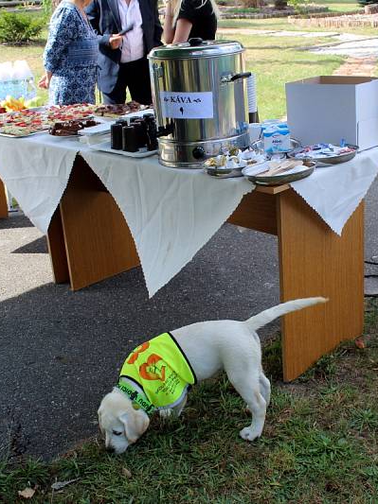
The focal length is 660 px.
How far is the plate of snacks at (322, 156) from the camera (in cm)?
289.1
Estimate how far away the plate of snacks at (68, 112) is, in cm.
452.0
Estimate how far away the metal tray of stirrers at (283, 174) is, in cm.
267.4
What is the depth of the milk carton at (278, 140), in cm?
304.1
